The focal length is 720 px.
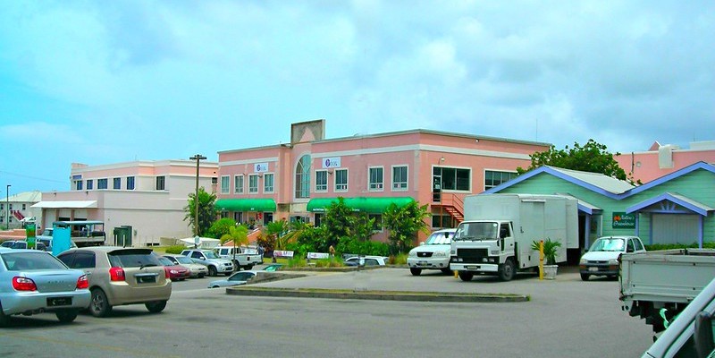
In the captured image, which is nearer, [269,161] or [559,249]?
[559,249]

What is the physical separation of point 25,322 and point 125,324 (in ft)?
6.85

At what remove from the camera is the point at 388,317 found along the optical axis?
15922mm

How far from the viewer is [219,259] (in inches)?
1805

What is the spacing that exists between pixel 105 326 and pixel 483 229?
1505 cm

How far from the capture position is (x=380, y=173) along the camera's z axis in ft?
177

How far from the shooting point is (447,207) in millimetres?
51688

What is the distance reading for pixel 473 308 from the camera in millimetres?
17672

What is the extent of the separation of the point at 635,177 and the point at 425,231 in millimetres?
27377

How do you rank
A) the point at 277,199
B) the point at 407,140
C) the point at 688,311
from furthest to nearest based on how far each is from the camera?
the point at 277,199, the point at 407,140, the point at 688,311

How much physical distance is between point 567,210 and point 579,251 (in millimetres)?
4298

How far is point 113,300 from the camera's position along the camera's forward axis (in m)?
15.3

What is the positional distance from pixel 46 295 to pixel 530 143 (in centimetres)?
4659

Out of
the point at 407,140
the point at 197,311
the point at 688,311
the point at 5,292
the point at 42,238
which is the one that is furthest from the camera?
the point at 407,140

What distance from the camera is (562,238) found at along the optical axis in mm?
29609

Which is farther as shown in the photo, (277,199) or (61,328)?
(277,199)

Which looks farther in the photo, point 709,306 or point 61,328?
point 61,328

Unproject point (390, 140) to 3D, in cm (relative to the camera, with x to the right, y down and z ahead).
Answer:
(240, -285, 5306)

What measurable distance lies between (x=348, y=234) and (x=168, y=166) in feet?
109

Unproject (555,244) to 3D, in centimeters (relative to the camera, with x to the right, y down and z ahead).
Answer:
(777, 258, 2838)

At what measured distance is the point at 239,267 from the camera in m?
48.3

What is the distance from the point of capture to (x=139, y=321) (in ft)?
49.2

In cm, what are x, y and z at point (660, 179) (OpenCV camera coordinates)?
(1323, 2, 3150)
